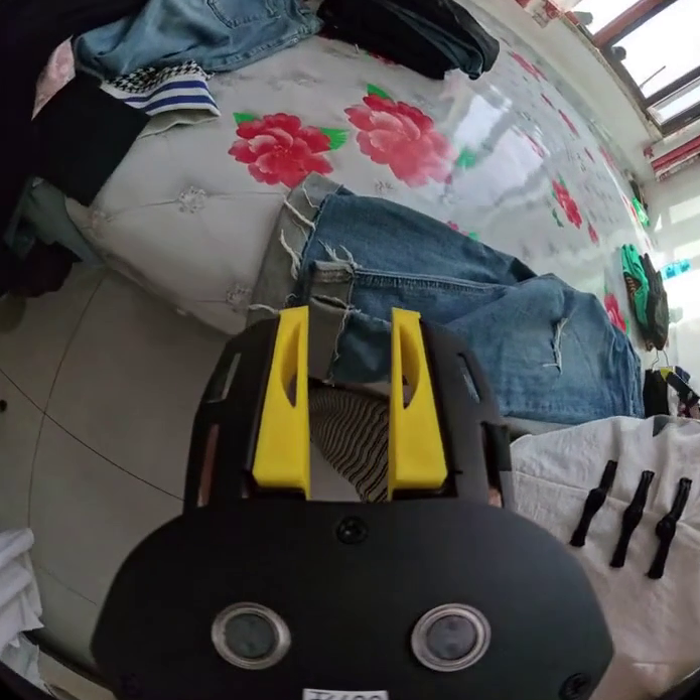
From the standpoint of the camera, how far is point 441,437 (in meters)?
0.073

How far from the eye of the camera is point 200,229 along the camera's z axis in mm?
234

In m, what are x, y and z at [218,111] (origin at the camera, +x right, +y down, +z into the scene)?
(-0.163, -0.277, 0.238)

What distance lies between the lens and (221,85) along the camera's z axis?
0.250 meters

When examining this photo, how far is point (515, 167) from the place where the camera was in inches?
17.81

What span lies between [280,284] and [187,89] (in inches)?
10.41

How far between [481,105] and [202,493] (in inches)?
31.52

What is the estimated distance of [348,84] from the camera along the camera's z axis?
32.2 cm

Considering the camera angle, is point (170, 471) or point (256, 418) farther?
point (170, 471)

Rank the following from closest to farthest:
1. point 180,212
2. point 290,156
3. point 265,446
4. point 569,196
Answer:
point 265,446 → point 180,212 → point 290,156 → point 569,196

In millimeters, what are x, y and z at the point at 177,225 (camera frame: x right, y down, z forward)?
(-169, -115, 227)

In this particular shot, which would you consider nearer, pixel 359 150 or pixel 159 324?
pixel 359 150

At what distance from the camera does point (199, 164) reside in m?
0.236

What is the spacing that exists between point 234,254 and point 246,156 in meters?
0.123

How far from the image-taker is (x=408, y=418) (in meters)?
0.078

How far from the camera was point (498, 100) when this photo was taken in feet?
1.646

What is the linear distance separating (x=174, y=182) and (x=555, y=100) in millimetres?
1617

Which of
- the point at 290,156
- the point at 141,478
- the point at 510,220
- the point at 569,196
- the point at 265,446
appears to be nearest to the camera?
the point at 265,446

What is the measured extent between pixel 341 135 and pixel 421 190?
5.21 inches

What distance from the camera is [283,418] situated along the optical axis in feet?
0.253

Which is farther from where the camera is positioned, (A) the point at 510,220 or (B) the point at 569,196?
(B) the point at 569,196

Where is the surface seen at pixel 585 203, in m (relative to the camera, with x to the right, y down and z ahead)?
(0.730, -0.422, 0.605)

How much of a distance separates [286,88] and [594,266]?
0.805m
